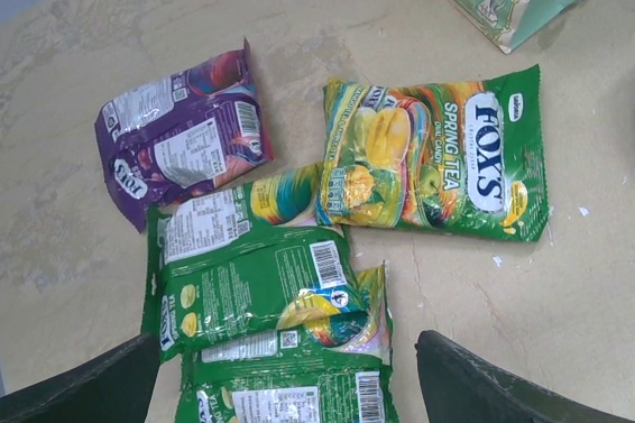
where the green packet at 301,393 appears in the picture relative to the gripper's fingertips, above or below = Below
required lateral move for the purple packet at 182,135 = Left
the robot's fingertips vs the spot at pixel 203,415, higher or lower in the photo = Higher
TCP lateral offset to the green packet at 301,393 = Right: 2 millimetres
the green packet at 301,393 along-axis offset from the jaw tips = 51 millimetres
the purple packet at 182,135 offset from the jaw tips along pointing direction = 246 millimetres
